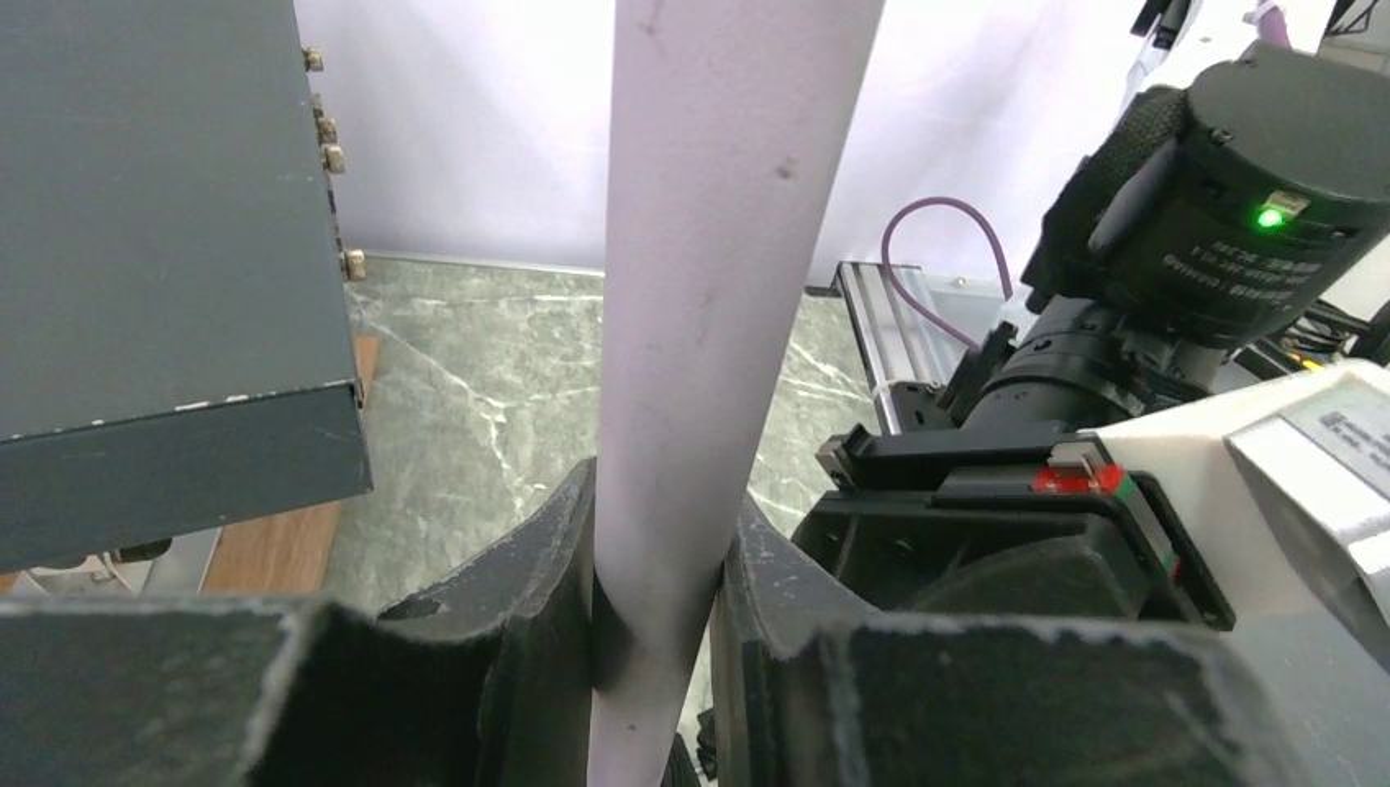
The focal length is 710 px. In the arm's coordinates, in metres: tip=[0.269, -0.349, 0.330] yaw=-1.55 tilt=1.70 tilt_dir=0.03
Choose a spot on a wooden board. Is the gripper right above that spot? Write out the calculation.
Wooden board: pixel (272, 548)
Where the gripper would land: (662, 492)
Error right in the image ≈ -0.236 m
Error up in the image ≈ 0.160 m, ignoring height (the point only appears below the landing spot because of the viewpoint)
Image right, in the arm's axes = (cos(yaw), sin(yaw)) = (cos(-1.55), sin(-1.55)) = (0.021, -1.000)
Image up, in the arm's axes = (-sin(yaw), cos(yaw)) = (1.000, 0.021)
Move = error right * image right + error up * image up = -0.236 * (0.021, -1.000) + 0.160 * (1.000, 0.021) = (0.155, 0.239) m
Target = tip + move = (0.269, -0.349) + (0.155, 0.239) = (0.424, -0.110) m
Length of the move = sqrt(0.155^2 + 0.239^2) = 0.285 m
Lined up (within 0.02 m)? 0.285 >= 0.02, so no
